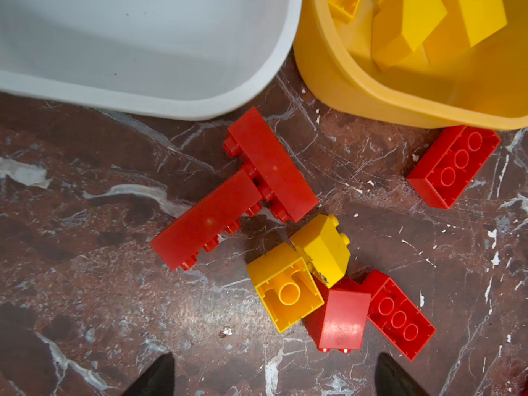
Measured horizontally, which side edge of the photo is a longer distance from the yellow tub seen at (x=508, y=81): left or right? left
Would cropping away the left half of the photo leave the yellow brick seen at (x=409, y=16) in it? yes
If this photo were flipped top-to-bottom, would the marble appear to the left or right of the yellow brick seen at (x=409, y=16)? left
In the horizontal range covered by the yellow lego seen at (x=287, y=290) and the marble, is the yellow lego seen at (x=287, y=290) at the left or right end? right
